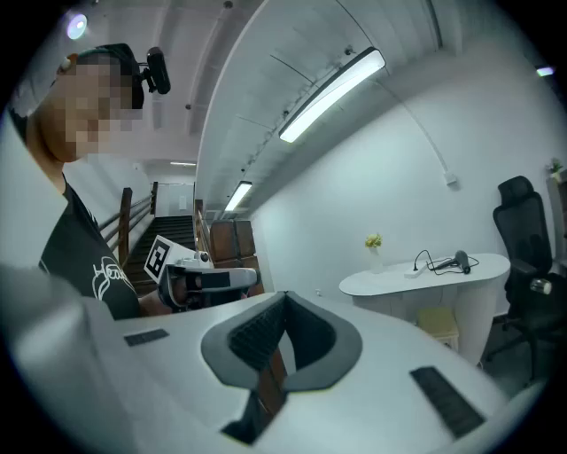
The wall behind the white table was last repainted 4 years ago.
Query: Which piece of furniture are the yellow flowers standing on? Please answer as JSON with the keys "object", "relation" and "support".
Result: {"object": "yellow flowers", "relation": "on", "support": "white table"}
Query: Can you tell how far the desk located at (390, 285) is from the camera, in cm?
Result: The camera is separated from the desk located at (390, 285) by 71 centimeters.
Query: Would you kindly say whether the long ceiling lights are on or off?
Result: The long ceiling lights are on.
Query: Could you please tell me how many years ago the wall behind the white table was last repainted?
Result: The wall was last repainted 4 years ago.
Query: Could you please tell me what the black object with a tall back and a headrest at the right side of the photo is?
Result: It is an office chair.
